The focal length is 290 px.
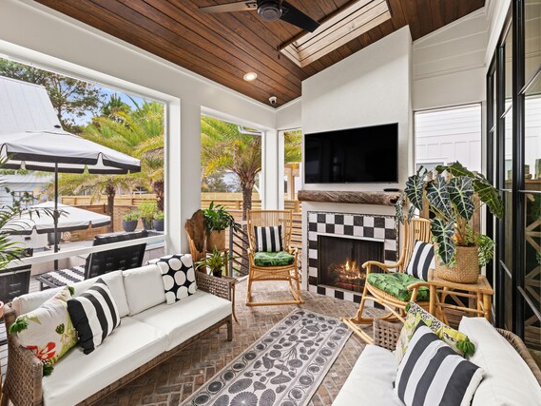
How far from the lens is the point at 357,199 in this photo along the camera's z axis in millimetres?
3490

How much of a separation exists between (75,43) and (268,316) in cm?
310

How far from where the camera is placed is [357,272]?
12.1 feet

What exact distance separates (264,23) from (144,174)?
6.35 feet

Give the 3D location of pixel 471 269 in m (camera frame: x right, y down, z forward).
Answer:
(1.38, 0.46, 2.04)

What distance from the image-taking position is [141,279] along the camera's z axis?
249 centimetres

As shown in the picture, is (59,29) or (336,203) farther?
(336,203)

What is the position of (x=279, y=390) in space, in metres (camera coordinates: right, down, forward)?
(0.06, 1.32, 2.08)

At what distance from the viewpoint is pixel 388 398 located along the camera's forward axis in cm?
133

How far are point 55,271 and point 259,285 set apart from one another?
2478 millimetres

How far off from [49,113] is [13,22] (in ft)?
2.11

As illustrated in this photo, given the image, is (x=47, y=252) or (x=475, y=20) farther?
(x=475, y=20)

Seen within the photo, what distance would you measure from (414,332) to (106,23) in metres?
3.10

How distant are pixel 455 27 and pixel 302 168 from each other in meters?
2.37

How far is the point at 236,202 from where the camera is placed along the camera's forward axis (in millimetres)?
4575

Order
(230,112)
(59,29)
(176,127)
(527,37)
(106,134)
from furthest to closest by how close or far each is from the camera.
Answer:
1. (230,112)
2. (176,127)
3. (106,134)
4. (59,29)
5. (527,37)

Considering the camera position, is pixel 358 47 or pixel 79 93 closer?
pixel 79 93

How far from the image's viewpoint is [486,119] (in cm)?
318

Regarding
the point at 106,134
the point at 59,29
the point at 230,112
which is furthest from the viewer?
the point at 230,112

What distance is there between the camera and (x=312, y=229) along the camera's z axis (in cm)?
399

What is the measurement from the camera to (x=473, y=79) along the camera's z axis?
10.7 feet

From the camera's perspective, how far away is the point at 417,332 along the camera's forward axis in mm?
1384

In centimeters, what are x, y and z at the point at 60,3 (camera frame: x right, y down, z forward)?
(-154, -146, 215)
